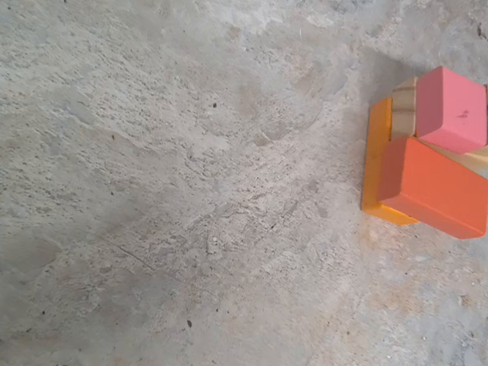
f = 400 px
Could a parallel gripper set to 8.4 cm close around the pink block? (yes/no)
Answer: yes
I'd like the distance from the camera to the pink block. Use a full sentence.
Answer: The range from the camera to the pink block is 18.3 cm.
